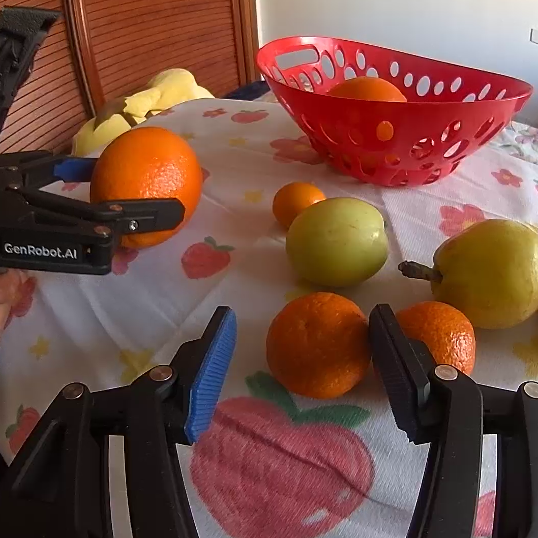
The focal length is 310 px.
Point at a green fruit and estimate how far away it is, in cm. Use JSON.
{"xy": [336, 245], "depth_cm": 15.2}
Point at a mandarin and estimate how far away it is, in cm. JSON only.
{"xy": [147, 162], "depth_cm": 16.9}
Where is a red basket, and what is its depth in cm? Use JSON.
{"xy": [413, 142], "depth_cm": 18.8}
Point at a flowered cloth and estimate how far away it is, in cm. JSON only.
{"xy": [286, 475], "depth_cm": 10.2}
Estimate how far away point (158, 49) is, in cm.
79.3
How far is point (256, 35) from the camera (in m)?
1.97
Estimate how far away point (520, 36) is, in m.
1.26
